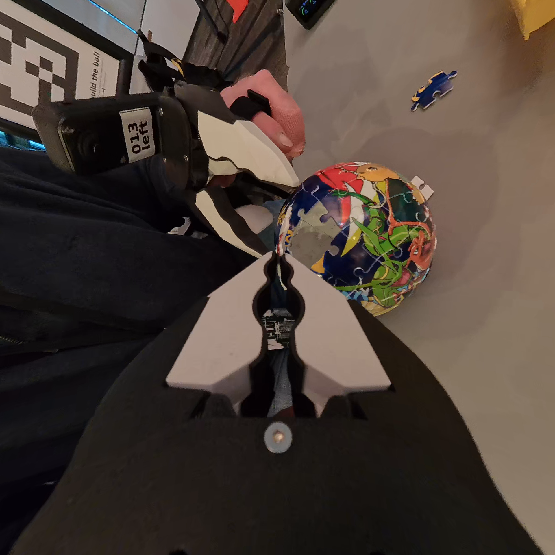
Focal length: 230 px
Measured from the camera, the point at 28,56 is 0.453 m away.
Between the point at 554,493 and the point at 149,351, the one lying at greater depth is the point at 554,493.
In this image, the depth of the point at 456,343 is roughly 0.191 m.
The point at 319,136 lies at roughly 0.352 m from the camera.
